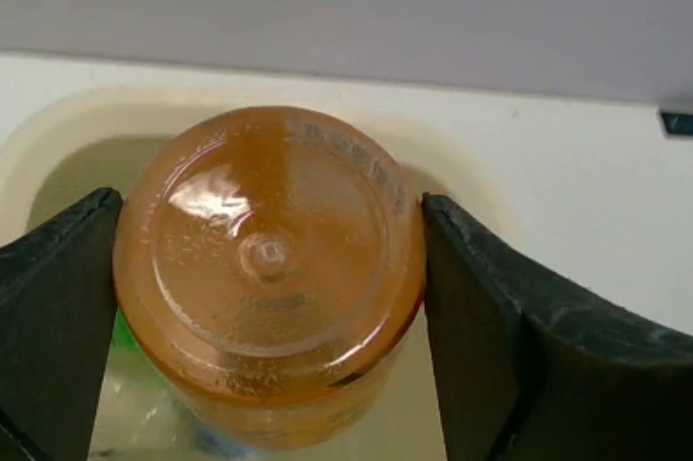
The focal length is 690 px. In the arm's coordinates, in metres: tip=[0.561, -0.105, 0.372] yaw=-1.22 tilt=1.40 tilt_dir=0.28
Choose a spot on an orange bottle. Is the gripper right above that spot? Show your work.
Orange bottle: pixel (269, 269)
Spot straight below the gripper: (272, 208)
Error right in the image ≈ -0.007 m
Error up in the image ≈ -0.020 m
Image right, in the arm's axes = (cos(yaw), sin(yaw)) = (cos(-1.22), sin(-1.22)) = (0.344, -0.939)
Image up, in the arm's axes = (-sin(yaw), cos(yaw)) = (0.939, 0.344)
Move = error right * image right + error up * image up = -0.007 * (0.344, -0.939) + (-0.020) * (0.939, 0.344) = (-0.021, 0.000) m
Goal = tip + move = (0.561, -0.105) + (-0.021, 0.000) = (0.540, -0.105) m
Length of the move = sqrt((-0.021)^2 + 0.000^2) = 0.021 m
Lined up (within 0.02 m)? 0.021 >= 0.02, so no
